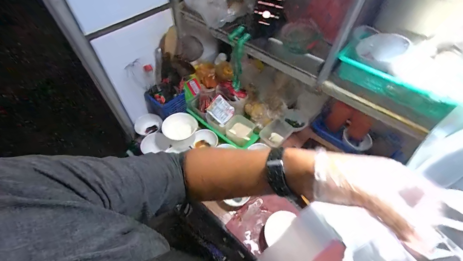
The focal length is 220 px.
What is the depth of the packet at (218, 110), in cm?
77.4
